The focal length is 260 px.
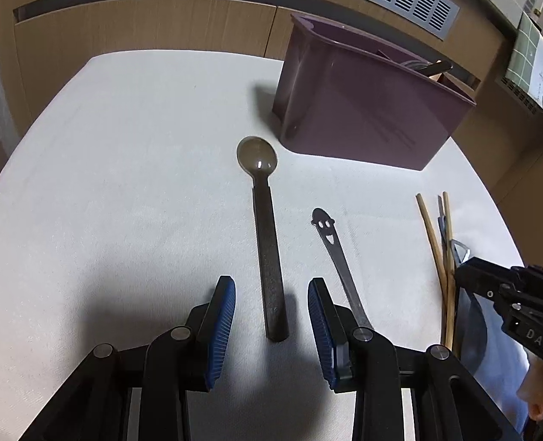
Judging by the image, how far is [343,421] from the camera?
109mm

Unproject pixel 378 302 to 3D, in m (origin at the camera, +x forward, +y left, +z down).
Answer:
(0.158, -0.070, 0.054)

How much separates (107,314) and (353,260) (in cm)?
15.6

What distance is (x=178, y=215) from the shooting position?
0.529 feet

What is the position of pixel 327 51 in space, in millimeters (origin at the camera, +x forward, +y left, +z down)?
(146, -37, -112)

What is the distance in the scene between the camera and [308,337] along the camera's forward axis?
0.136m

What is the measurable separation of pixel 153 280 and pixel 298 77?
171mm

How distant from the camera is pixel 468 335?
0.152m

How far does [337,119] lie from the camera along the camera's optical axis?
19.5cm

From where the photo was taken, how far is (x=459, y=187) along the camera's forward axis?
0.898 feet

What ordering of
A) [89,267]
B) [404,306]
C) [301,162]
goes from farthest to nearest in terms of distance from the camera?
[301,162] → [404,306] → [89,267]

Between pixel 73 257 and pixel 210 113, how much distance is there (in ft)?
0.570

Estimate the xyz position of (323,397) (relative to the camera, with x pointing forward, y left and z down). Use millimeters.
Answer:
(117, -28, 95)

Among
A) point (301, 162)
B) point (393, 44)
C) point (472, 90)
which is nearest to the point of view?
point (301, 162)

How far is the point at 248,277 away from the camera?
0.149m

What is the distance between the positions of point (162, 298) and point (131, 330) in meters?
0.026

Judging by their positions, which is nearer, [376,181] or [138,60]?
[376,181]

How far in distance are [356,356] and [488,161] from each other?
2.682 ft

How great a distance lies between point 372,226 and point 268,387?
139 millimetres

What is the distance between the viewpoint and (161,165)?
180 millimetres

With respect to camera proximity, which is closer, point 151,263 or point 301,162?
point 151,263

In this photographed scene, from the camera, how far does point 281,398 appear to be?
4.43 inches
